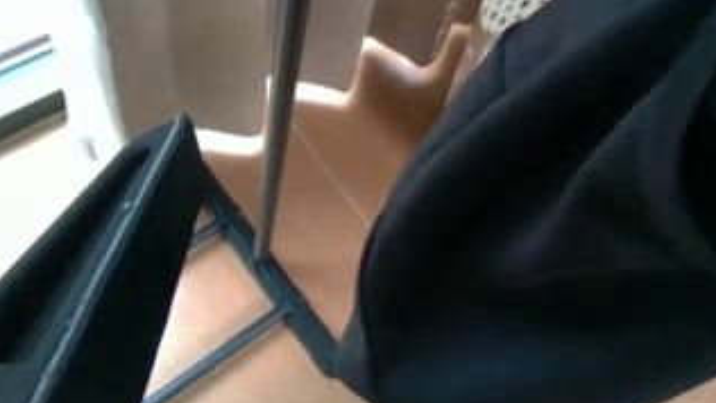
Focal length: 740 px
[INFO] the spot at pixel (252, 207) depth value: 115.6cm
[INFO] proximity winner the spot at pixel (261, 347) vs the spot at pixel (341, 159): The spot at pixel (261, 347)
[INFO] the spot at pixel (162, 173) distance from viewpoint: 13.2cm
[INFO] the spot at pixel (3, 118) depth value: 112.0cm
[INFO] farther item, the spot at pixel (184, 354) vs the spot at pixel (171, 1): The spot at pixel (184, 354)
